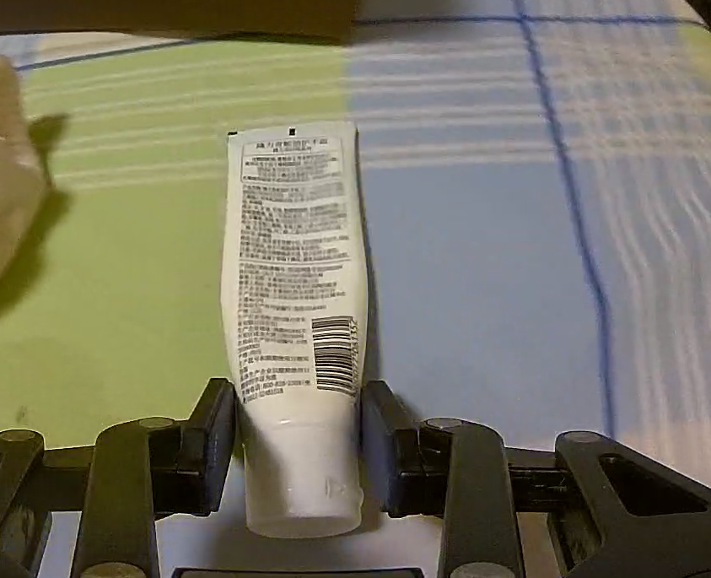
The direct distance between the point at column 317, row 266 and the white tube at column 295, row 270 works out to 0.6 centimeters.
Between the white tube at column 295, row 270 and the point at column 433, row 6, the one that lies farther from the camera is the point at column 433, row 6.
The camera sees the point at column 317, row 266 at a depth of 16.3 centimeters.
